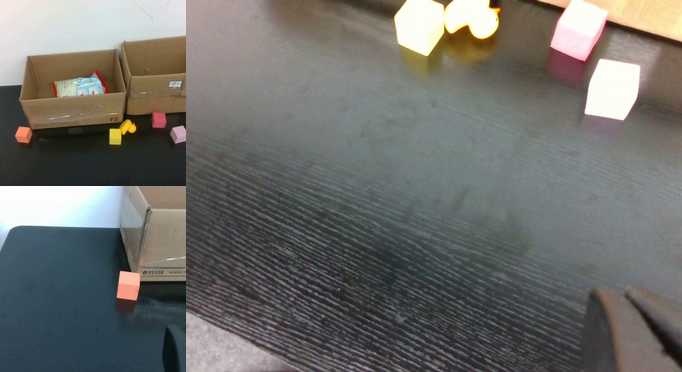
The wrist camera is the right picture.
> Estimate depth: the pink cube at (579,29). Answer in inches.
18.2 inches.
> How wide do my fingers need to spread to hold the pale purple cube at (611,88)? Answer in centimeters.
4.4 centimeters.
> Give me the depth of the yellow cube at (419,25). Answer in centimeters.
47.0 centimeters.
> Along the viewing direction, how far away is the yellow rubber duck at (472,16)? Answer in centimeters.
48.9 centimeters.
